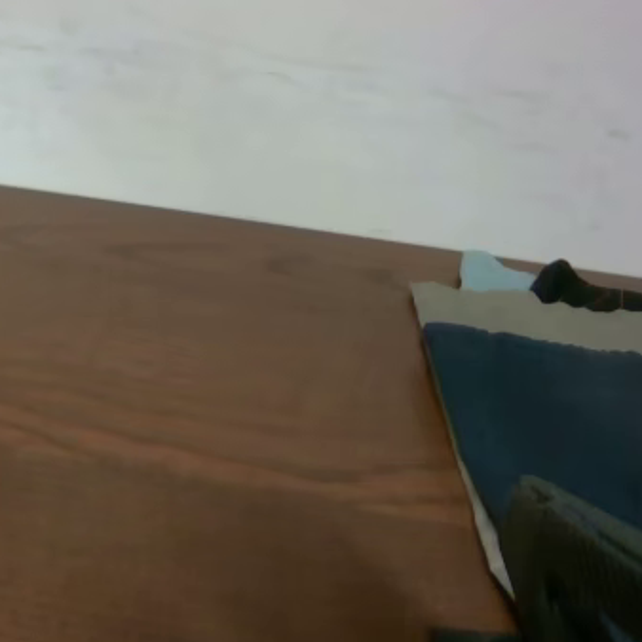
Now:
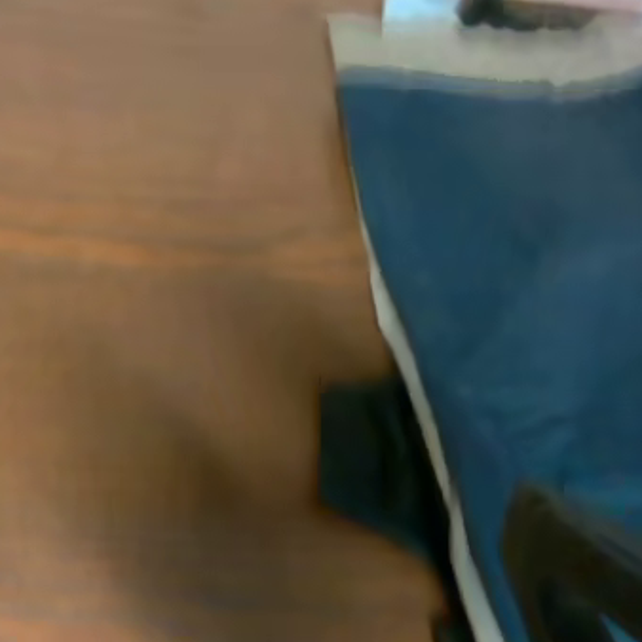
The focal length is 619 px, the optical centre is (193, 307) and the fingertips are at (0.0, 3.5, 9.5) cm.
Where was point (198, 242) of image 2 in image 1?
[290, 465]
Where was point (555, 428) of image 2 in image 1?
out of view
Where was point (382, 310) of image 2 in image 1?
[493, 553]
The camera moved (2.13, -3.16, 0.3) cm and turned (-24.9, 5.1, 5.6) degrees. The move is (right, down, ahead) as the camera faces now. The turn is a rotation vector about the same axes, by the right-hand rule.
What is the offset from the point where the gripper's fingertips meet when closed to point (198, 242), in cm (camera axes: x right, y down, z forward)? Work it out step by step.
Match in image 1: (290, 465)
Lens distortion: small
Corrected for the turn = (290, 465) rotated by (24.9, -5.1, -5.6) degrees = (234, 184)
Disparity in y = 184 - 242 = -58 px
Pixels from centre = 184 - 307 = -123 px
Depth = (focal length · move down - pixels from centre · move ahead) / disparity = (619 · (-3.16) - (-123) · 0.3) / (-58) = (-1956.04 - (-36.9)) / (-58) = -1919.14 / (-58) = 33.1 cm
Right of the camera = (x - centre x) · depth / focal length = (198 - 193) · 33.1 / 619 = 0.3 cm
Down from the camera = (y - centre y) · depth / focal length = (242 - 307) · 33.1 / 619 = -3.5 cm
From the fingertips = (right, down, depth) - fingertips = (0.3, -3.5, 33.1) - (0.0, 3.5, 9.5) = (0.3, -7.0, 23.6) cm
Is that point where the fingertips would close? no
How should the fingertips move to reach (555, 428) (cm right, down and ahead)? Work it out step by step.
Match in image 1: out of view, so can't triangulate
Estimated depth ≈ 25.4 cm
Right of the camera = (x - centre x) · depth / focal length = (555 - 193) · 25.4 / 619 = 14.9 cm
Down from the camera = (y - centre y) · depth / focal length = (428 - 307) · 25.4 / 619 = 5.0 cm
From the fingertips = (right, down, depth) - fingertips = (14.9, 5.0, 25.4) - (0.0, 3.5, 9.5) = (14.9, 1.5, 15.9) cm
Is that point where the fingertips would close? no
